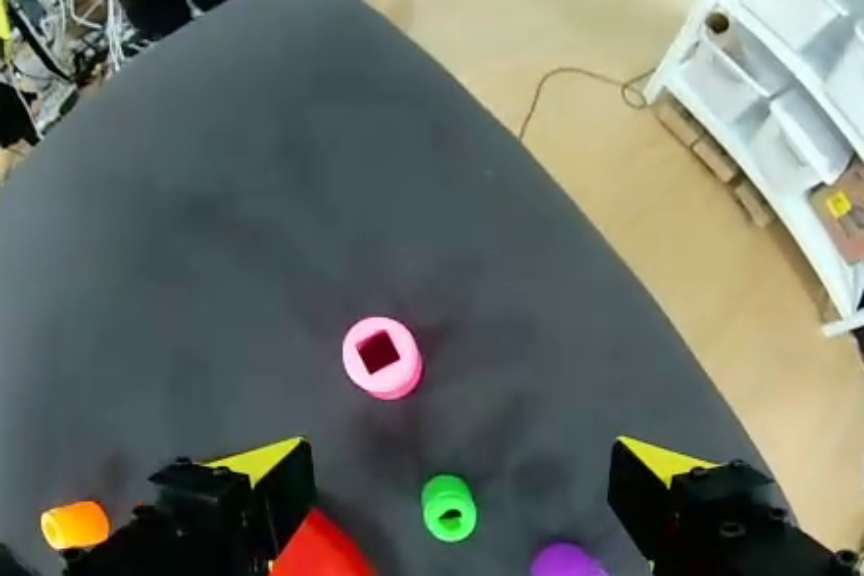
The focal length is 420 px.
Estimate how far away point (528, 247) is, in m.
0.27
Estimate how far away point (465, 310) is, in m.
0.26
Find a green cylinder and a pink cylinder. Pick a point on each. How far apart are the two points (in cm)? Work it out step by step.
Green cylinder: pixel (449, 510), depth ≈ 18.5 cm
Pink cylinder: pixel (379, 347), depth ≈ 20.0 cm
Gap across the image ≈ 8.7 cm
Depth gap = 20.0 - 18.5 = 1.5 cm
Total distance = √(gap across the image² + depth gap²) = √(8.7² + 1.5²) = 8.8 cm
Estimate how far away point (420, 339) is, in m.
0.25
